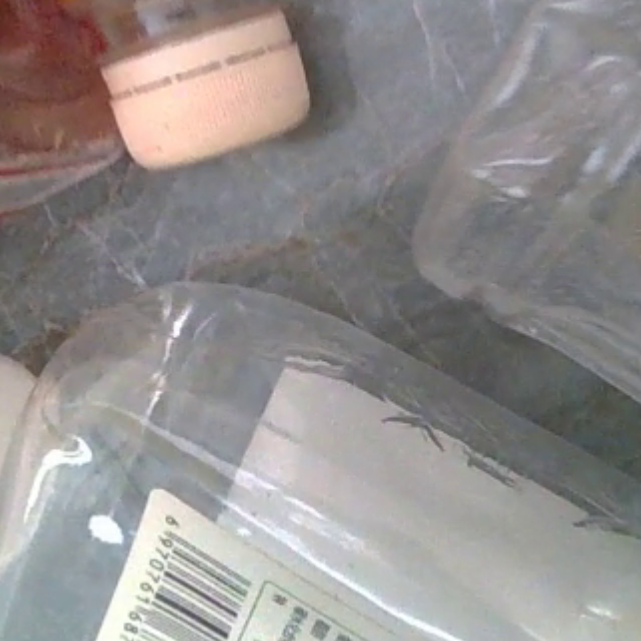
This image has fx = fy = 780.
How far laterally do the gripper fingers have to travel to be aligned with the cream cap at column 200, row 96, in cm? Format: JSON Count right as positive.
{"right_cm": -1.4}

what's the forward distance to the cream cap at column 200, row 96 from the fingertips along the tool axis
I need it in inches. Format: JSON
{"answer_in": 1.8}

